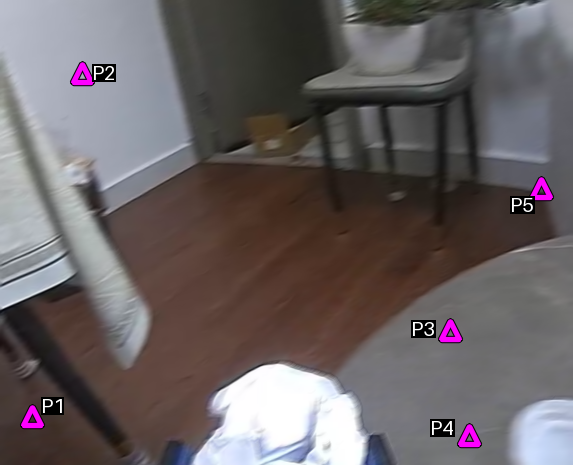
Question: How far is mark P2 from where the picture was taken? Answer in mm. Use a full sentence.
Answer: Mark P2 has a depth from the camera of 1934 millimeters.

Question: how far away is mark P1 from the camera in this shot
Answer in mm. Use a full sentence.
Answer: Mark P1 appears at a camera distance of 1031 millimeters.

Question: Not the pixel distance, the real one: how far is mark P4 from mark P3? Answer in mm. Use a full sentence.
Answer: The distance of mark P4 from mark P3 is about 71 millimeters.

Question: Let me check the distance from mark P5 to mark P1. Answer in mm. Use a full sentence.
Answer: Going straight from mark P5 to mark P1 covers 1590 millimeters.

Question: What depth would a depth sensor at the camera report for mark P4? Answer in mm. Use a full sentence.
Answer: From where the picture was taken, mark P4 is about 193 millimeters away.

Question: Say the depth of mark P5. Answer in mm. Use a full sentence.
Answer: The camera depth at mark P5 is 1585 millimeters.

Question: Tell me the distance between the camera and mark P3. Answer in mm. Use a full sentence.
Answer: From the viewpoint of this photo, mark P3 is 256 millimeters away.

